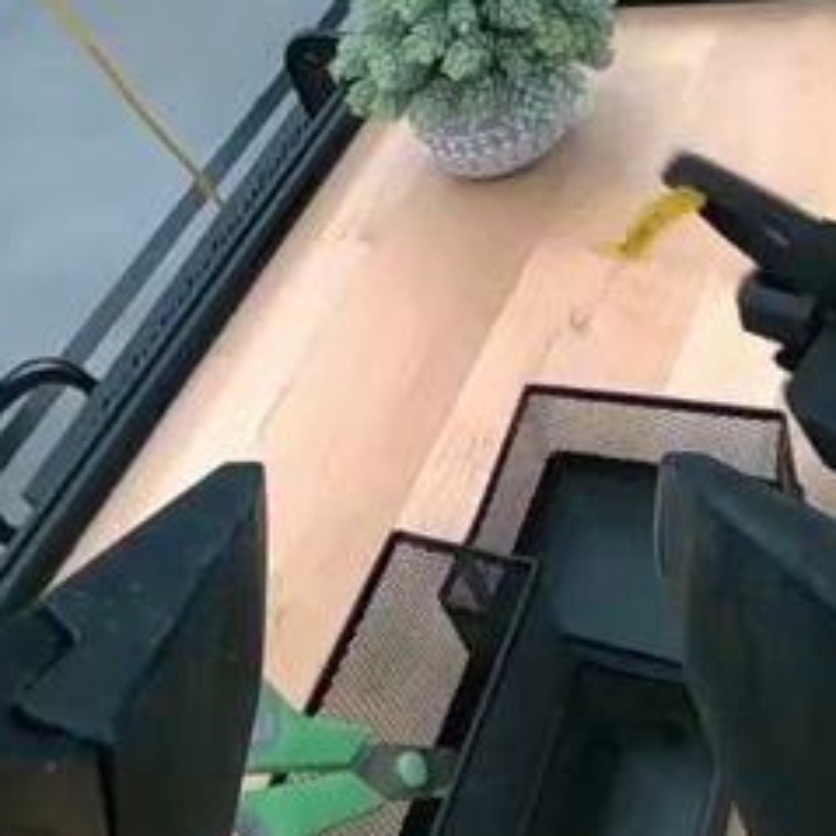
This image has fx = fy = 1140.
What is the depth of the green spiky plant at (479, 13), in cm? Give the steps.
True size ≈ 13.7 cm
Opposite edges: (348, 21), (613, 5)
Size in the image = √((613 − 348)² + (21 − 5)²) = 265 px
Depth = focal length × true size ÷ size in the image = 1140 × 13.7 ÷ 265 = 58.9 cm
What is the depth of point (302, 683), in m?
0.46
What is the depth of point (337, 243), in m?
0.66
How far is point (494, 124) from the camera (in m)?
0.60
